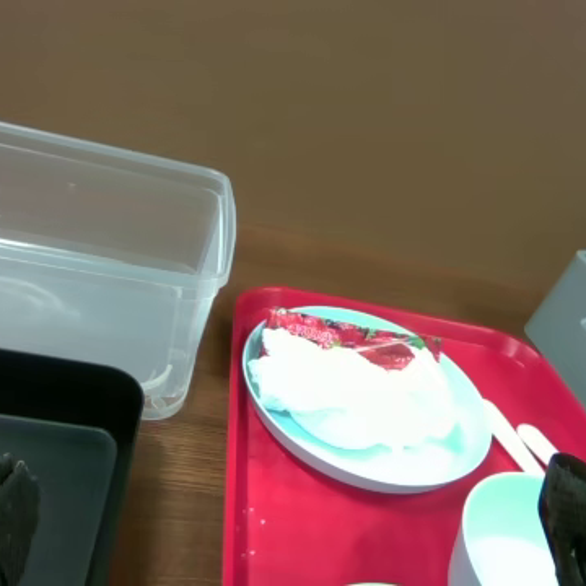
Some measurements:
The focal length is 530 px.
(1) how much further forward from fingertips to the plate at (409, 471)
Use inches.
Solution: approximately 7.3 inches
(2) On which side, left or right, of the fingers is the plate at (409, 471)?
Solution: right
